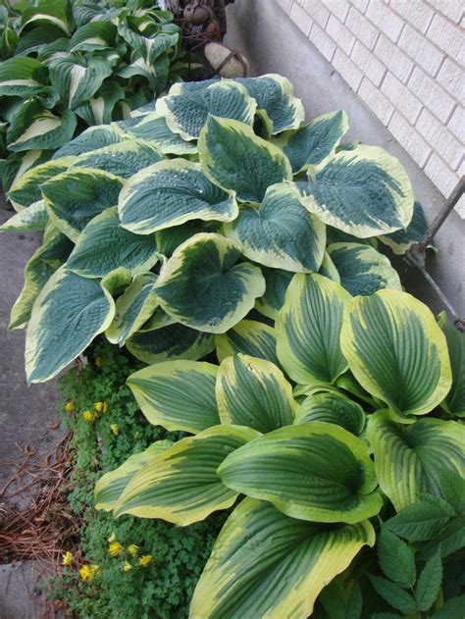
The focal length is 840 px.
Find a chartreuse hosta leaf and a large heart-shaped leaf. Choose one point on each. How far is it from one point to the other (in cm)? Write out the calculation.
Chartreuse hosta leaf: pixel (185, 478), depth: about 138.7 cm
Large heart-shaped leaf: pixel (396, 352), depth: about 147.5 cm
Gap in the image plane: about 41.8 cm
Depth gap = 147.5 - 138.7 = 8.8 cm
Distance = sqrt(gap in the image plane^2 + depth gap^2) = sqrt(41.8^2 + 8.8^2) = 42.7 cm
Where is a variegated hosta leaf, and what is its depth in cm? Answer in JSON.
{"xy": [308, 474], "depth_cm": 130.6}
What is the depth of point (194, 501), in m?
1.37
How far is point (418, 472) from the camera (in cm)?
135.0
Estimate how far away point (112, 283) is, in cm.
168.1
